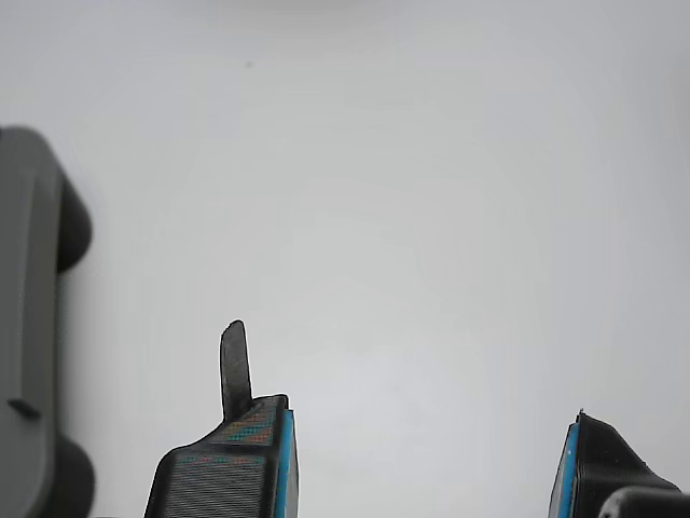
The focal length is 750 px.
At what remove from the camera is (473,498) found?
27.0 centimetres

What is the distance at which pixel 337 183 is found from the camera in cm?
33.0

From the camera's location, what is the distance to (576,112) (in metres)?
0.346

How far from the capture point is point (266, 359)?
0.296 meters

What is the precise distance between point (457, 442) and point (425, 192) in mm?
112

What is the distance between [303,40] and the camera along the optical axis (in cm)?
36.8

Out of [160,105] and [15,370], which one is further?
[160,105]

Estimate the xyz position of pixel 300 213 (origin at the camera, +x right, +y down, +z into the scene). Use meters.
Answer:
(-0.025, -0.027, 0.324)

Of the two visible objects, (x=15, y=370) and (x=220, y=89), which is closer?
(x=15, y=370)

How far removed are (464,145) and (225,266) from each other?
121mm

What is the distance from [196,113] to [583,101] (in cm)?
19.2

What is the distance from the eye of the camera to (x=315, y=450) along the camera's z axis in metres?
0.280

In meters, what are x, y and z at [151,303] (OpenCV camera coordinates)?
(-0.087, 0.012, 0.305)

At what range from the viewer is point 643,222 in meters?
0.319

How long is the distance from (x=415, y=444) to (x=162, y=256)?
134 mm

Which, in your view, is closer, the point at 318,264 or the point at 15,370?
the point at 15,370

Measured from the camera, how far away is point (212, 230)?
32.1 centimetres

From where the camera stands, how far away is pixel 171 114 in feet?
1.145

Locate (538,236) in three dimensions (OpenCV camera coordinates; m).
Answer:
(0.079, -0.017, 0.317)

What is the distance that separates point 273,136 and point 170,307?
9.5 cm

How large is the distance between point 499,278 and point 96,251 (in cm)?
17.8
